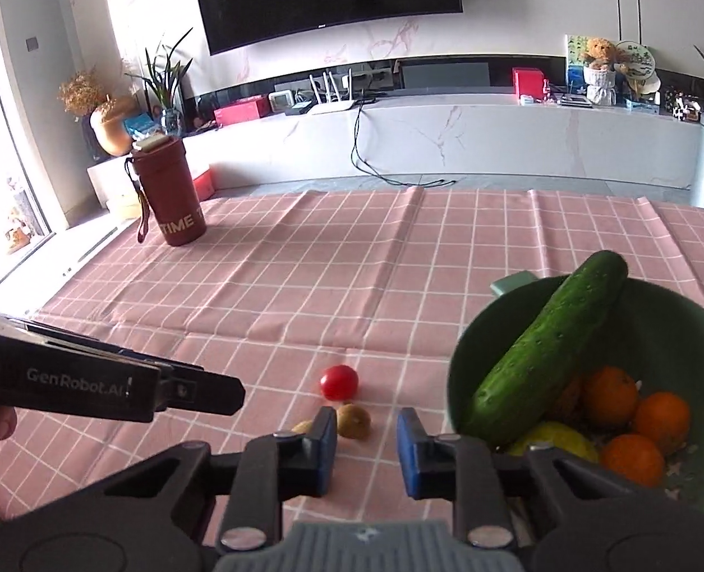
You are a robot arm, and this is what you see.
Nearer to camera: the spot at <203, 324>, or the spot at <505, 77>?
The spot at <203, 324>

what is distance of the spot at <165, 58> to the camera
Approx. 1.92 meters

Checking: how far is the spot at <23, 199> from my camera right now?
Approx. 2.29 meters

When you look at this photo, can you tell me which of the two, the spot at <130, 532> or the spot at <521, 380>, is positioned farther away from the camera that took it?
The spot at <521, 380>

